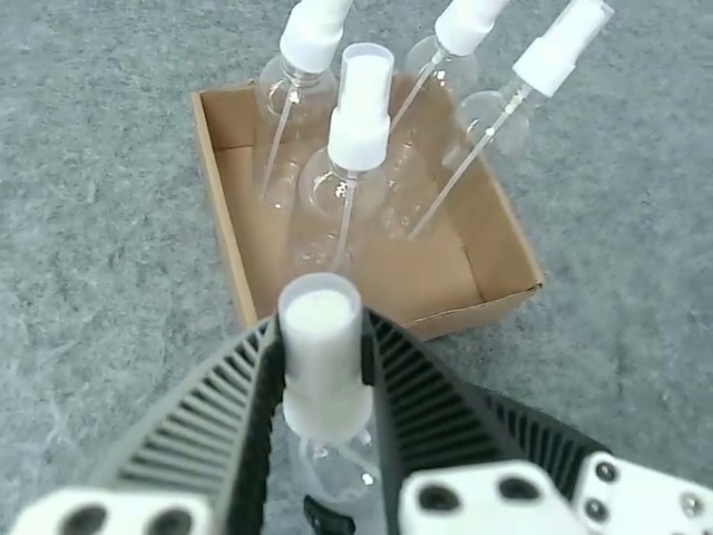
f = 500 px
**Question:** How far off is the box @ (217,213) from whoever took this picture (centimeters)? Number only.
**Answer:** 23.0

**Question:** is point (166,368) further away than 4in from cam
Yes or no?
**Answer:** yes

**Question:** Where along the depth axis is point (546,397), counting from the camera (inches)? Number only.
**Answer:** 10.5

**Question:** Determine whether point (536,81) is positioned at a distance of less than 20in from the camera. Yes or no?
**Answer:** yes

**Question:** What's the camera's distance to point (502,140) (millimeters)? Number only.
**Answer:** 250

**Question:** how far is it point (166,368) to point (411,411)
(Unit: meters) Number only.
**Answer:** 0.180

